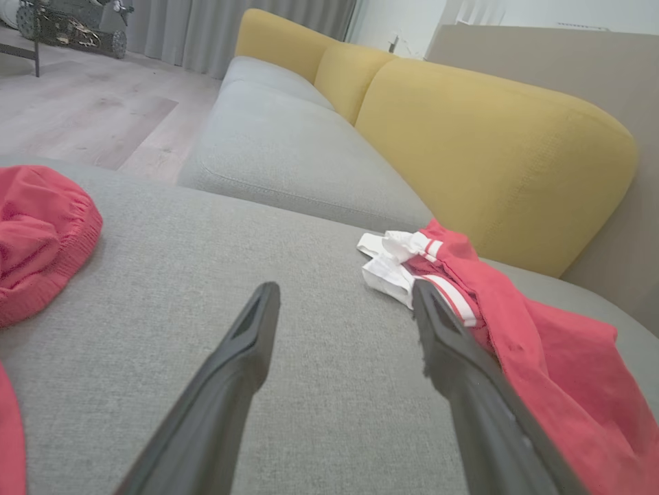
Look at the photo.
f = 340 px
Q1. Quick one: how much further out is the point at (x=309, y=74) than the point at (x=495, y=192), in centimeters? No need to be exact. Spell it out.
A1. One hundred ninety-two centimetres

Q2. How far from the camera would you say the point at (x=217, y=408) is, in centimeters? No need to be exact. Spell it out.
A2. Six centimetres

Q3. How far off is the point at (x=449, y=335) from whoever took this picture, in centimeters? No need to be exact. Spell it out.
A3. Eight centimetres

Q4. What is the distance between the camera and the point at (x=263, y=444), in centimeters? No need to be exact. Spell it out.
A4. Eighteen centimetres

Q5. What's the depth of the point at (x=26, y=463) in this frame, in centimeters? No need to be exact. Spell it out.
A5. Fifteen centimetres

